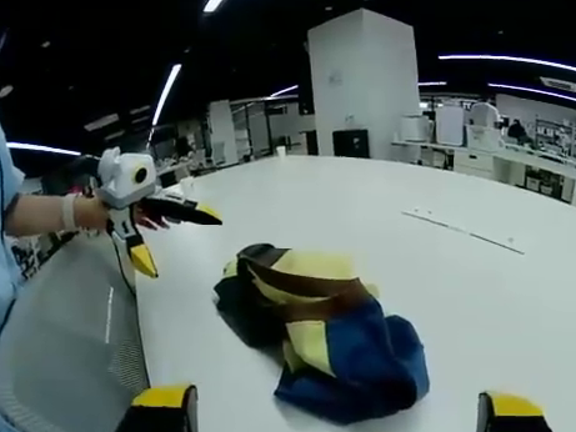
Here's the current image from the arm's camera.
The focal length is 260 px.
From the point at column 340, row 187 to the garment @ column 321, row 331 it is 0.680 m.
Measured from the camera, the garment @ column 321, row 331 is 0.191 m away.
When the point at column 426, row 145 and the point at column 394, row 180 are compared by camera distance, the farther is the point at column 426, row 145.
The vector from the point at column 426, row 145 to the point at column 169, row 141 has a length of 5.526 m.
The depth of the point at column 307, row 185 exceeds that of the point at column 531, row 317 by 0.730 m.
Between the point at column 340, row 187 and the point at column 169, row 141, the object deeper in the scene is the point at column 169, row 141.
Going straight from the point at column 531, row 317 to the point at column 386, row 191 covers 0.578 m.
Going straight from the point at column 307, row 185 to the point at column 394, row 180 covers 0.301 m.
